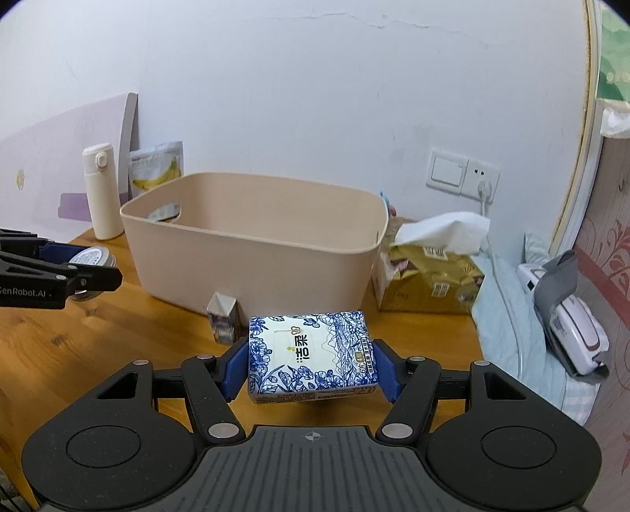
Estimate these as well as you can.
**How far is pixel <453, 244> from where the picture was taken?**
34.9 cm

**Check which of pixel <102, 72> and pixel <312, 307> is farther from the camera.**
pixel <102, 72>

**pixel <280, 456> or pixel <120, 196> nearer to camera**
pixel <280, 456>

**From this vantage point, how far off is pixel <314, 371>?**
12.1 cm

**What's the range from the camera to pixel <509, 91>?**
43.6 cm

